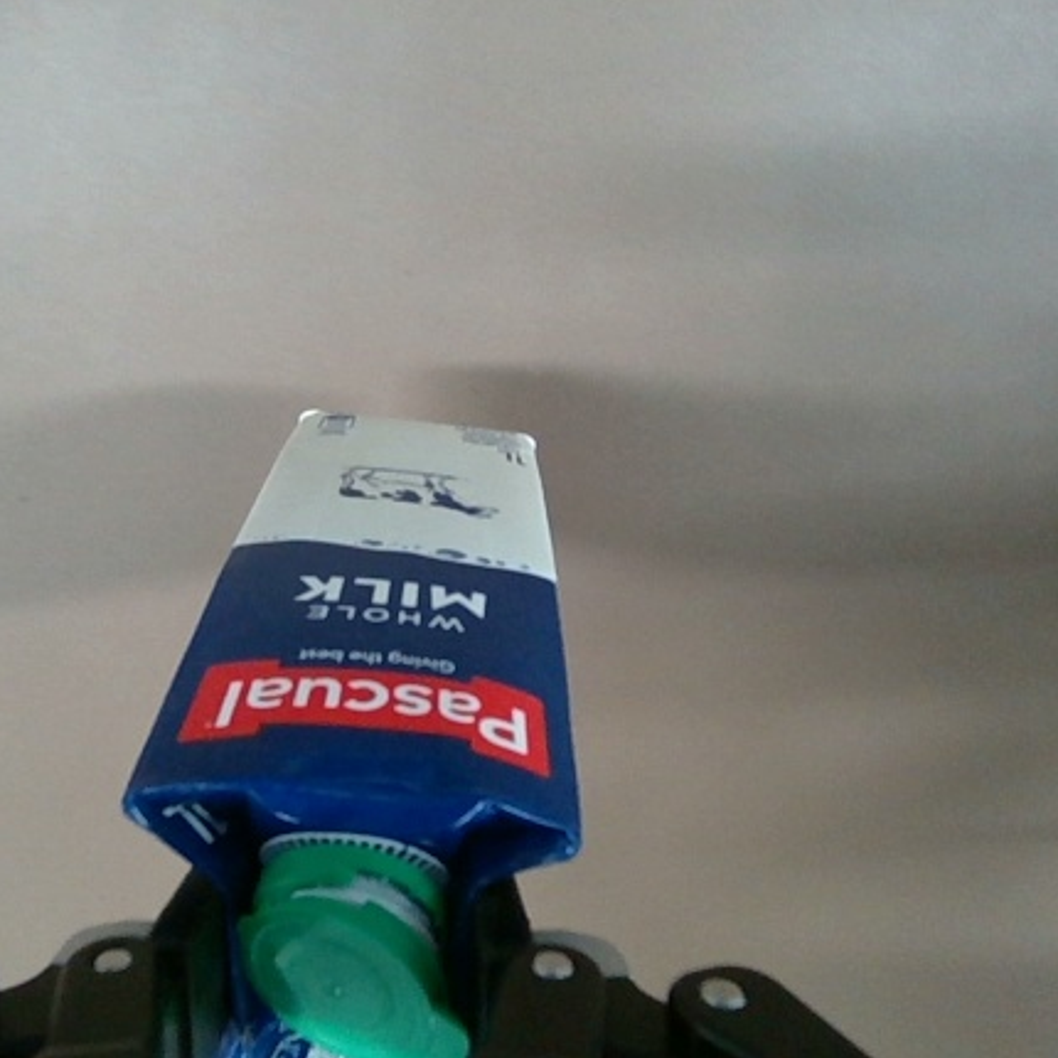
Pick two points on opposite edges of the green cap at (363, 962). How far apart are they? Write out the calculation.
Physical size ≈ 2.7 cm
Opposite edges: (252, 981), (437, 950)
Apparent size = √((437 − 252)² + (981 − 950)²) = 188 px
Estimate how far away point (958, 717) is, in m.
0.485
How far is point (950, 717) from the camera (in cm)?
48.5
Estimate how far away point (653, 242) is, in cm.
39.3
